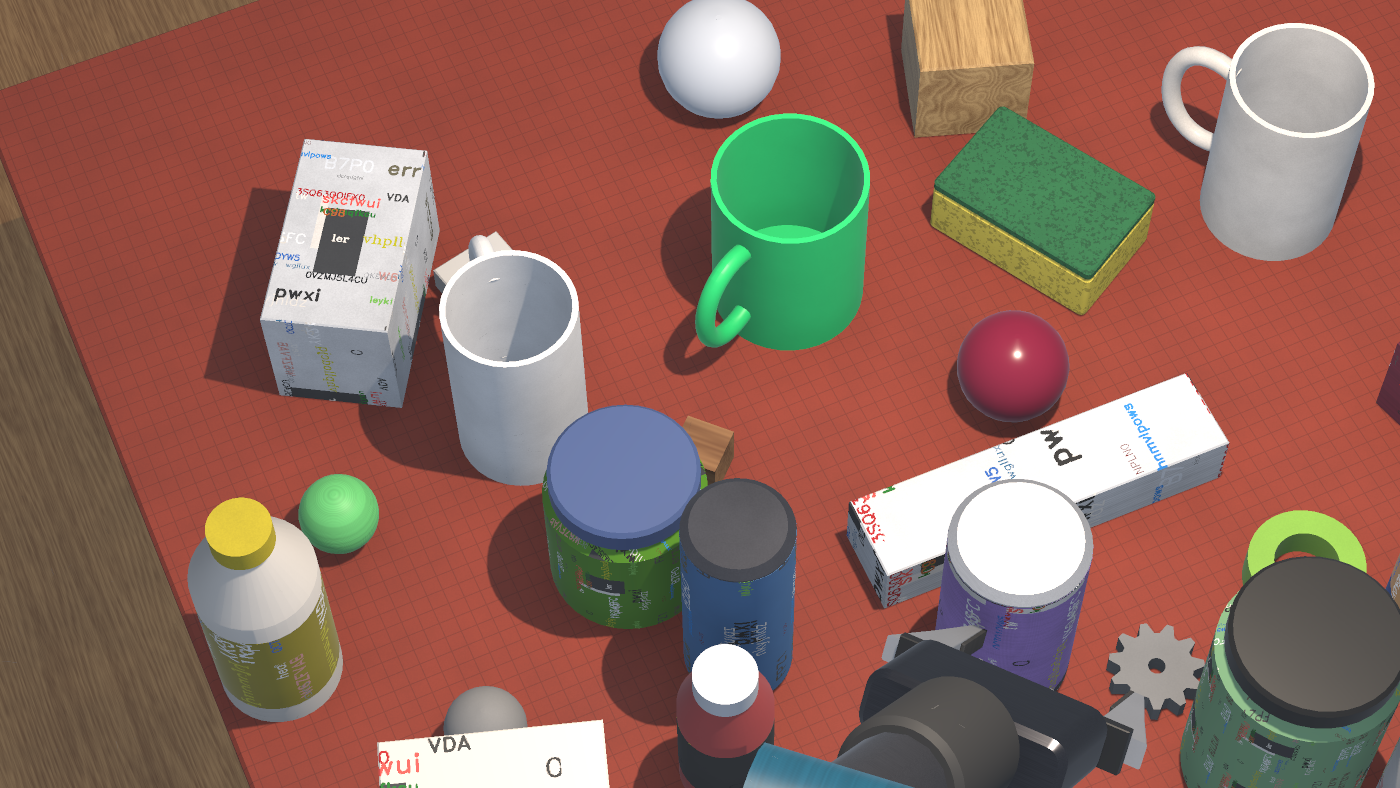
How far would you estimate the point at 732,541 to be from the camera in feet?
4.227

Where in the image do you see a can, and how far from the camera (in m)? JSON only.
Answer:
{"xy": [1018, 576], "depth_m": 1.291}

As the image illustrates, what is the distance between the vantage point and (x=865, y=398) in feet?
4.865

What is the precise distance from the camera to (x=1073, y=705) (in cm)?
121.9

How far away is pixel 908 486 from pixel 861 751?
12.45 inches

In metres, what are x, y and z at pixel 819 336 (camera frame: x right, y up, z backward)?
(0.062, 0.030, -1.493)

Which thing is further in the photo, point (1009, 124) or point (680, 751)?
point (1009, 124)

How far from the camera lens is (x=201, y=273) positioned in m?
1.528

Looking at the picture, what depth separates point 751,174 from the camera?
58.50 inches

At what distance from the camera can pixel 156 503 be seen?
4.776 ft

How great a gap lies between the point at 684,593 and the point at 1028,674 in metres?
0.167

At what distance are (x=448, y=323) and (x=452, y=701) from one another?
18.3 cm

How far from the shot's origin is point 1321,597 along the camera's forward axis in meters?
1.262

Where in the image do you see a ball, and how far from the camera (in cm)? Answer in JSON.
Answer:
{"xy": [719, 57], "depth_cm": 152.4}

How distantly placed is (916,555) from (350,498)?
27.8 centimetres

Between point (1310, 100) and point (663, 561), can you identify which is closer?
point (663, 561)

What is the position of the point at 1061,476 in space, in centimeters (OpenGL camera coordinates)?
(17.8, -4.1, -141.6)

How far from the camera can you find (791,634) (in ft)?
4.489

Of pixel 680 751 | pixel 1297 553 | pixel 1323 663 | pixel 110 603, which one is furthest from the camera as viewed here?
pixel 110 603
